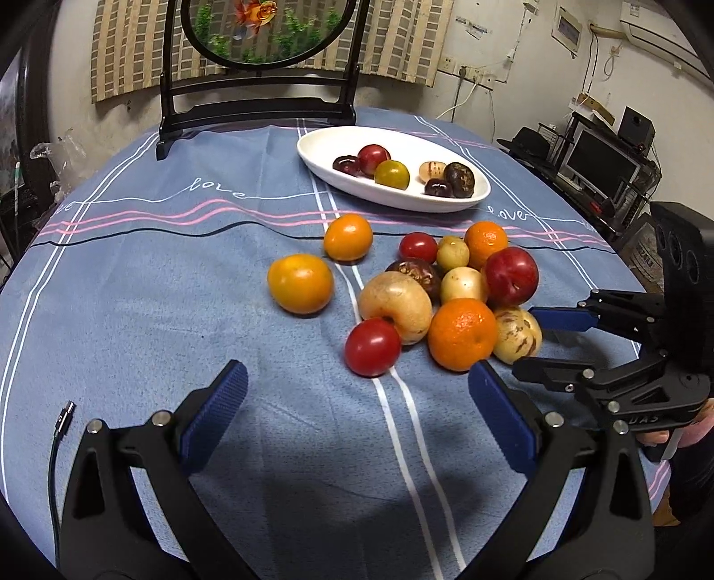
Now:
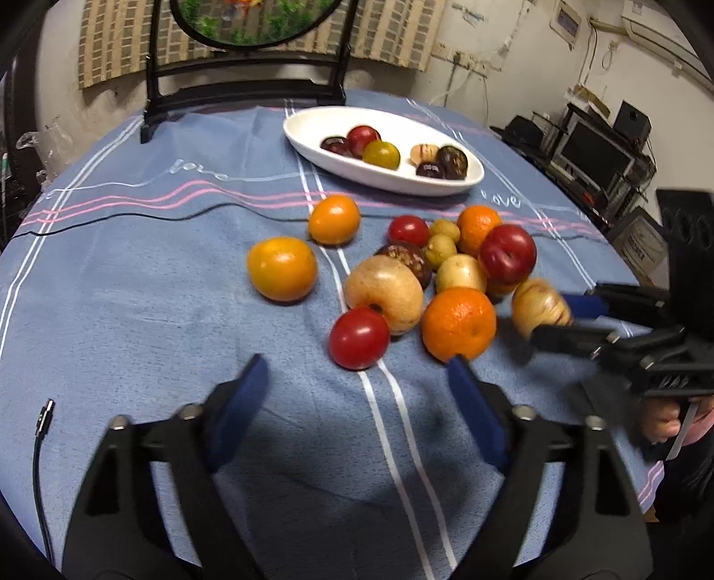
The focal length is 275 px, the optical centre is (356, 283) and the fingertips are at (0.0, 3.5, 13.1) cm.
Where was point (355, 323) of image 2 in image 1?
[368, 333]
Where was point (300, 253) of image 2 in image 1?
[318, 269]
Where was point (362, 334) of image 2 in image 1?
[375, 344]
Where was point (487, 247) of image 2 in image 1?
[492, 267]
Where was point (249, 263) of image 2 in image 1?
[269, 278]
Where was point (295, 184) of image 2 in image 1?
[309, 202]
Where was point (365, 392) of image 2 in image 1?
[378, 397]
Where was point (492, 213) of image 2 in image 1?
[498, 229]
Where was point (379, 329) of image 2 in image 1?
[391, 339]
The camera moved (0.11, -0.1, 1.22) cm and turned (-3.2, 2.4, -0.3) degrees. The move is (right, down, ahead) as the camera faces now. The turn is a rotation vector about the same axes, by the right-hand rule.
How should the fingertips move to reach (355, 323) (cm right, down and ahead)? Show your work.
Match in image 1: (368, 333)
Lens distortion: small
With the camera's turn undone = (368, 333) rotated by (3.2, -2.4, 0.3) degrees = (356, 317)
Disparity in y = 317 − 323 = -6 px, too small to triangulate
Depth ≈ 12.8 cm
Right of the camera = (x − centre x) × depth / focal length = (355 − 356) × 12.8 / 275 = 0.0 cm
Down from the camera = (y − centre y) × depth / focal length = (323 − 283) × 12.8 / 275 = 1.9 cm
From the fingertips = (right, down, depth) − fingertips = (0.0, 1.9, 12.8) − (0.0, 3.5, 13.1) = (0.0, -1.6, -0.3) cm
Would closing now pinch that exact spot? maybe
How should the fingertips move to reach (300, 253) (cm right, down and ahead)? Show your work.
Match in image 1: (318, 269)
Lens distortion: small
With the camera's turn undone = (318, 269) rotated by (3.2, -2.4, 0.3) degrees = (306, 253)
Disparity in x = 306 − 300 = 6 px, too small to triangulate
Depth ≈ 14.6 cm
Right of the camera = (x − centre x) × depth / focal length = (300 − 356) × 14.6 / 275 = -3.0 cm
Down from the camera = (y − centre y) × depth / focal length = (253 − 283) × 14.6 / 275 = -1.6 cm
From the fingertips = (right, down, depth) − fingertips = (-3.0, -1.6, 14.6) − (0.0, 3.5, 13.1) = (-3.0, -5.1, 1.5) cm
Would closing now pinch that exact spot? no
